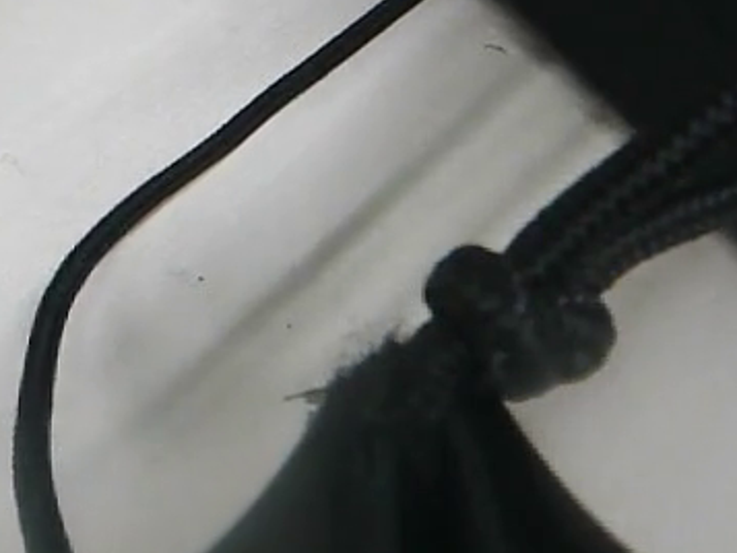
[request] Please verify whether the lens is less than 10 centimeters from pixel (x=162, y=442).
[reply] No.
